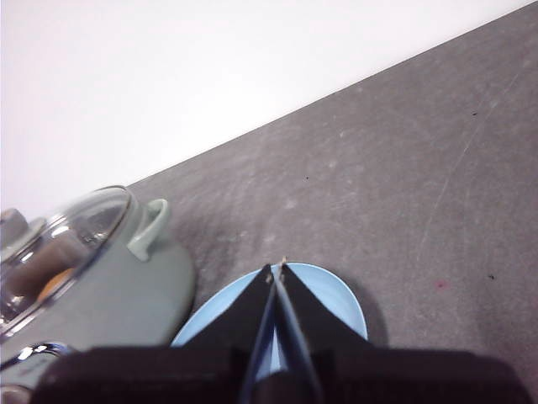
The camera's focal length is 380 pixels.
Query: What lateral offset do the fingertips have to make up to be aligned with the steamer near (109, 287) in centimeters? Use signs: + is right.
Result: -14.8
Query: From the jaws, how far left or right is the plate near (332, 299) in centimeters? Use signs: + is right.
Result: 5.1
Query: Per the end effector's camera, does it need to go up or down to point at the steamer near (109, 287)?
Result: down
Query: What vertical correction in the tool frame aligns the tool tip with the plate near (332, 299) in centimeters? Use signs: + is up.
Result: -13.2
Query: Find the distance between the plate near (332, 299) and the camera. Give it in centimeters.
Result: 33.9
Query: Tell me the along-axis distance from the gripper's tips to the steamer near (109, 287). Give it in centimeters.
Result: 17.4
